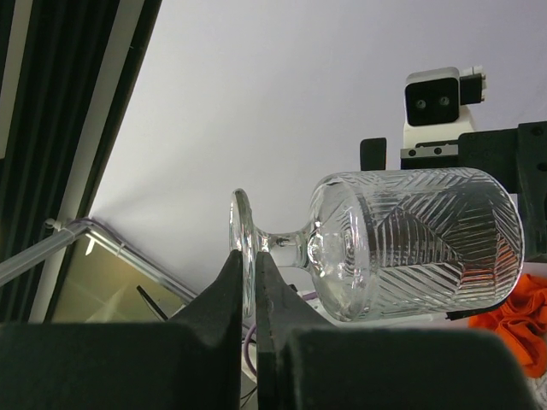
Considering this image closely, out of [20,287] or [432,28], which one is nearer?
[432,28]

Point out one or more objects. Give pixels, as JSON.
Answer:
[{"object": "empty wine glass", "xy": [418, 243]}]

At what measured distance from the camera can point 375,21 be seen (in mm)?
621

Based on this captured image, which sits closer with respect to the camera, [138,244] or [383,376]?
[383,376]

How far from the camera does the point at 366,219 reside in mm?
147

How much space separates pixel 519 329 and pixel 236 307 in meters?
0.746

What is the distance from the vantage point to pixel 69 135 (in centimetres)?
241.6

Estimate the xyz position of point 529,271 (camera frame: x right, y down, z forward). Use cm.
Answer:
(47.0, 12.2, 69.9)

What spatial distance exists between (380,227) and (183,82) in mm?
689

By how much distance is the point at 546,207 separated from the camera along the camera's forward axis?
261 millimetres

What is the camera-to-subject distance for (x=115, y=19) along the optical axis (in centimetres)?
221.9

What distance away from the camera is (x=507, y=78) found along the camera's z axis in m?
0.602

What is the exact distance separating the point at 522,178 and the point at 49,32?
224.4 centimetres

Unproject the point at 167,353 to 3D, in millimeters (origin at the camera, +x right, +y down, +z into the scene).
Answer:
(-9, 13, 31)

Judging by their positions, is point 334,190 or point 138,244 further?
point 138,244

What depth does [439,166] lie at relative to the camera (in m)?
0.317

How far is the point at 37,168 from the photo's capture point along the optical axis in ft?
7.601

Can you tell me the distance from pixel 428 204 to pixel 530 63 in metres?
0.587
